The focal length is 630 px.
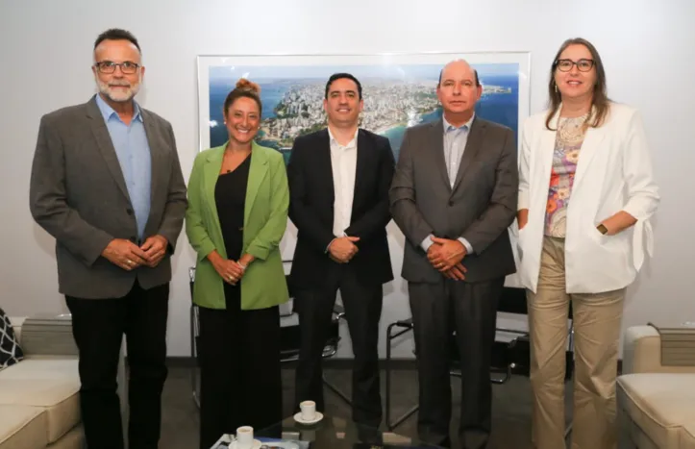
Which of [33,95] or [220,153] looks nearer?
[220,153]

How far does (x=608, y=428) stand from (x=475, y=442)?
56 centimetres

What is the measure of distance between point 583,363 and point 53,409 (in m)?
2.18

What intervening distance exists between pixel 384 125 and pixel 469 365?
2030 mm

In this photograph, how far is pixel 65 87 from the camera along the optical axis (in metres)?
4.26

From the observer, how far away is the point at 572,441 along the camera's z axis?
2.75 metres

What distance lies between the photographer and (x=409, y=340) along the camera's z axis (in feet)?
14.3

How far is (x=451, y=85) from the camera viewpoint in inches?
107

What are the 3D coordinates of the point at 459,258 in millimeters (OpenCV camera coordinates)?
(468, 141, 2625)

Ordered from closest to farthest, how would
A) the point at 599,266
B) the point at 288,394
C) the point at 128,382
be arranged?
the point at 599,266
the point at 128,382
the point at 288,394

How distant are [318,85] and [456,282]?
2.05 metres

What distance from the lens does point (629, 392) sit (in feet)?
8.41

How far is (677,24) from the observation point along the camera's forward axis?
4.07m

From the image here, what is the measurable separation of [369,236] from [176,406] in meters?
1.69

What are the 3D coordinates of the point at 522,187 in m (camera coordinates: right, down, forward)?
(0.77, -0.16, 2.75)

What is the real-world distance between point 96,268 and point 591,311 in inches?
80.0

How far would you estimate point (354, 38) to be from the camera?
419 cm

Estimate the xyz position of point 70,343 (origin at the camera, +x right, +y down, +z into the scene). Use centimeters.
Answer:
(-133, 57, 302)

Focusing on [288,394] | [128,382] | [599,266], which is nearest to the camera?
[599,266]

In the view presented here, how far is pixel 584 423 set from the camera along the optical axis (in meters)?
2.68

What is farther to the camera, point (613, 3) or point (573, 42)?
point (613, 3)

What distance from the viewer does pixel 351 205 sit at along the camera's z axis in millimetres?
2930

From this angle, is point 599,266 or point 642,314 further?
point 642,314
